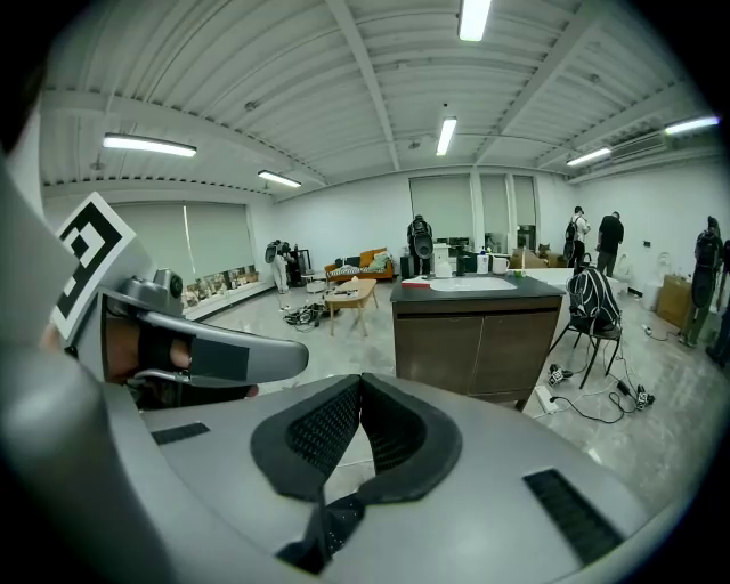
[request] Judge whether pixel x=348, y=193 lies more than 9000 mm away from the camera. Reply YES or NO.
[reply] NO
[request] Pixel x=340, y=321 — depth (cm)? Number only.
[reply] 233.9
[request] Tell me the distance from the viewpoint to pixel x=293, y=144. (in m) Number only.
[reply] 2.305
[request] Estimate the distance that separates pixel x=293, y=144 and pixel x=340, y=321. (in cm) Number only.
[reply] 302.6
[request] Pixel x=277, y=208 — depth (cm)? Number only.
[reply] 484.4
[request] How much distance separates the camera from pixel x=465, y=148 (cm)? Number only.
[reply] 274.1
